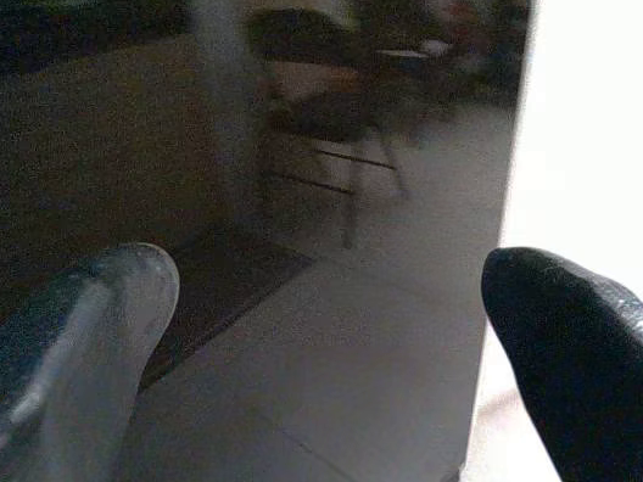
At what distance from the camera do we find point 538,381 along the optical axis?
3.19 inches

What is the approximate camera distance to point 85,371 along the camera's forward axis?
0.214 ft

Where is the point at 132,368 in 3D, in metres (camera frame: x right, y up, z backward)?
(-0.031, -0.021, -0.080)

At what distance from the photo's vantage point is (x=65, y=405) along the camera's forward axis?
0.061 metres

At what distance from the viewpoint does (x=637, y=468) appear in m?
0.063

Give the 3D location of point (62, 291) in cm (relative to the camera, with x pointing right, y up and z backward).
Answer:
(-3.6, -0.7, -6.7)

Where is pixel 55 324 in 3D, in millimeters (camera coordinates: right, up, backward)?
(-35, -11, -63)

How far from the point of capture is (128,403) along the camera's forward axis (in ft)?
0.263

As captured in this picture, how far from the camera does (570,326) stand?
75 millimetres

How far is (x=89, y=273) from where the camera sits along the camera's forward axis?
0.072 metres

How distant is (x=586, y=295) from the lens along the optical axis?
73 millimetres

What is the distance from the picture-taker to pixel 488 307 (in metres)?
0.103

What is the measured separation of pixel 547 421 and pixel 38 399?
0.074 m
